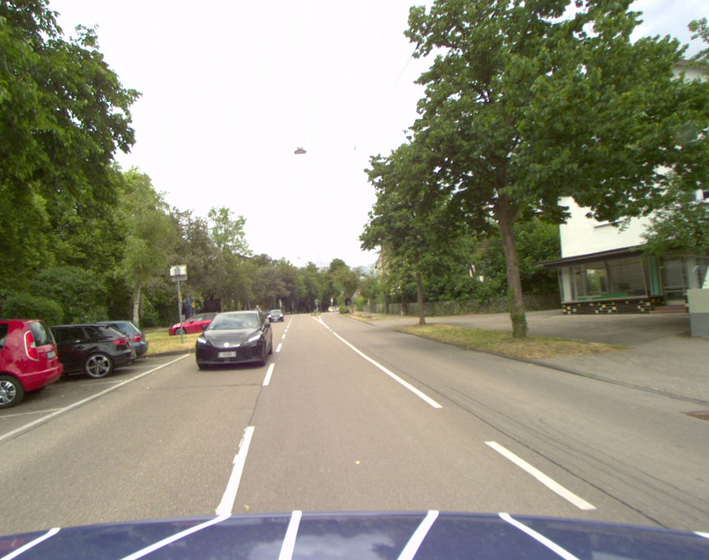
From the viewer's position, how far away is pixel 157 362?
12.7 meters

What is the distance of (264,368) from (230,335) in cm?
125

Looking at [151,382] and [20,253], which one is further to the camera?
[20,253]

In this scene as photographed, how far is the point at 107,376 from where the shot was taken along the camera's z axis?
29.4 ft

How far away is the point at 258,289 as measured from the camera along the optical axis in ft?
233

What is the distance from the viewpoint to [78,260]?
2770 centimetres

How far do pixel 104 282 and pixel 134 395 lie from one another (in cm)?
2478

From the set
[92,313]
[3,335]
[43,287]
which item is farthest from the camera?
[92,313]

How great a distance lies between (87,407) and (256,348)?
410 centimetres

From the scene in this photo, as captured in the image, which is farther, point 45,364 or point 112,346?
point 112,346

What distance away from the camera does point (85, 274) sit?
25959mm

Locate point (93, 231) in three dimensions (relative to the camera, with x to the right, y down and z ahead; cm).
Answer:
(-2092, -385, 2882)

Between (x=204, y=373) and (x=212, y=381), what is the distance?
50.6 inches

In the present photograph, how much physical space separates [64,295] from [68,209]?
70.6 feet

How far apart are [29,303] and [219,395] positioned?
21.5 m

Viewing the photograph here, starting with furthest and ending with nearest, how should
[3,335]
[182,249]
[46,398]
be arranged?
[182,249], [46,398], [3,335]

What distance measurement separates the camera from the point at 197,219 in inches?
1285

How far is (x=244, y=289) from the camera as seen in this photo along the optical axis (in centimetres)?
5999

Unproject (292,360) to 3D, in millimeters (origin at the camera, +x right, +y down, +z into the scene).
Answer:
(-2191, 2481, 12119)

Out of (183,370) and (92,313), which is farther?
(92,313)

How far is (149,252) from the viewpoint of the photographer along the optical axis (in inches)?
678

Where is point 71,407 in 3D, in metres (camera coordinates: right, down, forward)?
(-5.37, 2.33, 6.54)

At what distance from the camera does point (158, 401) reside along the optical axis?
704 cm
